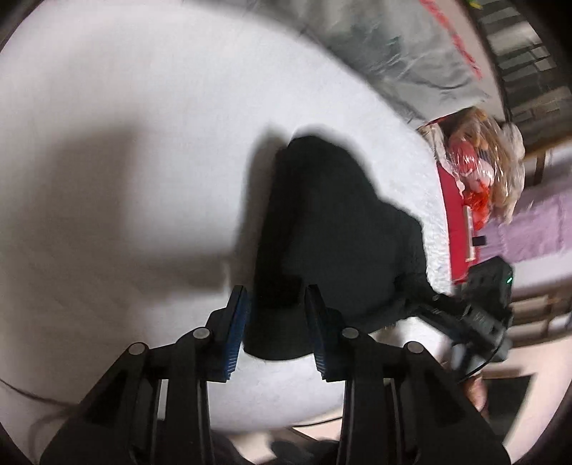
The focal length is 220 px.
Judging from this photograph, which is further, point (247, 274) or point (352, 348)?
point (247, 274)

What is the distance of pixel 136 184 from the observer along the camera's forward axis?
0.12 meters

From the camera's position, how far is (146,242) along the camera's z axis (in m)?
0.12

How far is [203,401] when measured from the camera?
0.05 meters

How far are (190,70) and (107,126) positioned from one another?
0.316ft

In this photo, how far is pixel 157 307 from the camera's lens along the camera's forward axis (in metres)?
0.12

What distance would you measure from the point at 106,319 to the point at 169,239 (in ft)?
0.23

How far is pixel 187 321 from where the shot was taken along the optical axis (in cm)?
12.9

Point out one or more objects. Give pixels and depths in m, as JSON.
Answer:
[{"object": "black pants", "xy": [322, 233], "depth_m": 0.171}, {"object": "white quilted bed", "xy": [107, 143], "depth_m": 0.110}]

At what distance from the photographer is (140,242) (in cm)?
11.8

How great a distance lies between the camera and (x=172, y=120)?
139mm

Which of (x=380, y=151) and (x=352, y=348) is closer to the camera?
(x=352, y=348)

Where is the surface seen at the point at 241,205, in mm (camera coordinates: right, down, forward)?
(-26, -22, 160)

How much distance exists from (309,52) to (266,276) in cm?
36.5

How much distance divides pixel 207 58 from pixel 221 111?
3.17 inches

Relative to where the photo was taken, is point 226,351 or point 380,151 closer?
point 226,351

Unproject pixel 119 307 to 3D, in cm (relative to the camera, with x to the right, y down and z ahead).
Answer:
(-9.6, 4.4, 10.6)

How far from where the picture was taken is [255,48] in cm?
20.6
